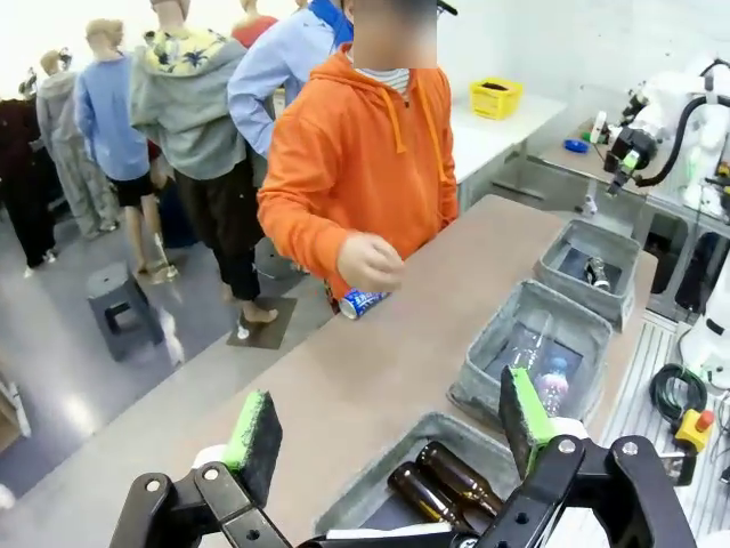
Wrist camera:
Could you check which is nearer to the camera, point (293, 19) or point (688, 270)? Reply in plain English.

Looking at point (293, 19) and point (688, 270), what sits nearer the lens is point (293, 19).

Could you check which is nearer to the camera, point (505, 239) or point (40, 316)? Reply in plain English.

Looking at point (505, 239) and point (40, 316), what sits nearer the lens is point (505, 239).

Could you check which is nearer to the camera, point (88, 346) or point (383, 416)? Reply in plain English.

Looking at point (88, 346) and point (383, 416), what sits nearer the lens is point (383, 416).

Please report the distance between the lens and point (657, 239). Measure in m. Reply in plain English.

From the lens, point (657, 239) is about 2.11 m away.

